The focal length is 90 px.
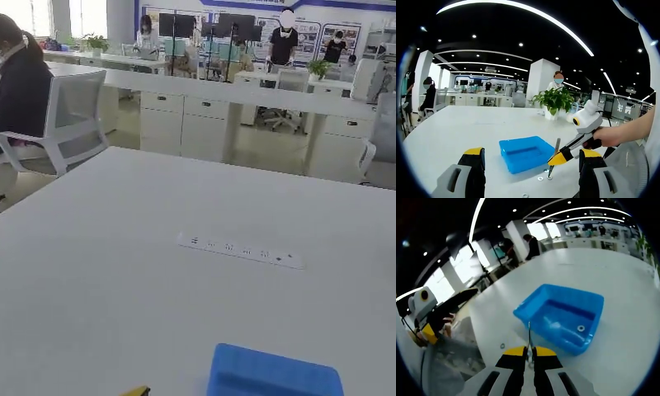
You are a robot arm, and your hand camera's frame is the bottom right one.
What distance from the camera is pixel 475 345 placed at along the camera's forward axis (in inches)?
8.87

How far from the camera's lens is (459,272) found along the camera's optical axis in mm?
2592

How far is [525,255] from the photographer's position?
3.402m

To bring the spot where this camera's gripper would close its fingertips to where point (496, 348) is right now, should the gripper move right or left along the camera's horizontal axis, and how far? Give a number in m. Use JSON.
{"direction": "left", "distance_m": 0.089}

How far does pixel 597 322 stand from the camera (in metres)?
0.102

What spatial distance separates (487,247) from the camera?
1530mm

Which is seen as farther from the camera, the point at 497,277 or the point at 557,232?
the point at 557,232

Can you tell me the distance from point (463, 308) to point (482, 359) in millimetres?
3702

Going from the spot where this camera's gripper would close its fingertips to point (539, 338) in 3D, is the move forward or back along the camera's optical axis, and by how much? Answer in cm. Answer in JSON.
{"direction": "forward", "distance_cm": 5.9}

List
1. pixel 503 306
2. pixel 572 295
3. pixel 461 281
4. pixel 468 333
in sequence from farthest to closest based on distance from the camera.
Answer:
pixel 461 281 → pixel 468 333 → pixel 503 306 → pixel 572 295

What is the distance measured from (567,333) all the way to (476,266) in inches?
34.00

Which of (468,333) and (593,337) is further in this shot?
(468,333)

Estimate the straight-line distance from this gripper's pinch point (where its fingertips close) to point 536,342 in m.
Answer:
0.058

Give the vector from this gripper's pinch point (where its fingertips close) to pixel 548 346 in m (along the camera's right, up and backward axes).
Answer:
(0.035, -0.027, -0.034)

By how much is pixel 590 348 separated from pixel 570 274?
31.8cm

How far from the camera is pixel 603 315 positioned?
15.0 centimetres

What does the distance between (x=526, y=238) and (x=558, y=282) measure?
1744 millimetres

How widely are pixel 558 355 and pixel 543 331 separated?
5.9cm

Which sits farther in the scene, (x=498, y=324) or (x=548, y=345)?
(x=498, y=324)

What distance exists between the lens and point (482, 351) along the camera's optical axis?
0.205m

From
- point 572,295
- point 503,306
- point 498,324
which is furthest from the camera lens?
point 503,306

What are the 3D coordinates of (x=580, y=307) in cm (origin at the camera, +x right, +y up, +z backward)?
(12.4, -0.8, -18.3)

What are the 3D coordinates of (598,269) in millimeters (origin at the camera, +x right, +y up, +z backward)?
(327, 162, -290)

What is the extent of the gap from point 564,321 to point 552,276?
0.864 feet

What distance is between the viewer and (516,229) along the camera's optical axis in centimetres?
250.5

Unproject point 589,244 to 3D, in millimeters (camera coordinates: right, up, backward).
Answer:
(1528, 1505, -1432)

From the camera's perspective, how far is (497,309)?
13.70 inches
